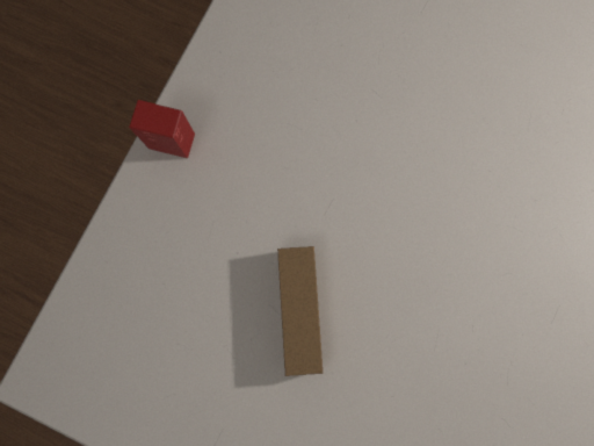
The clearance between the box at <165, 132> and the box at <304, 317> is 10 cm.
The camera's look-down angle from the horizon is 81 deg.
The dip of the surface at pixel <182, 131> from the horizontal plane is 90 deg.
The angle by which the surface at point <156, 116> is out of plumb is 90 deg.
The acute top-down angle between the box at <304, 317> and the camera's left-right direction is 86 deg.
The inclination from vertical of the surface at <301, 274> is 90 deg.
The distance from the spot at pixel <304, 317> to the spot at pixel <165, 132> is 17 cm.
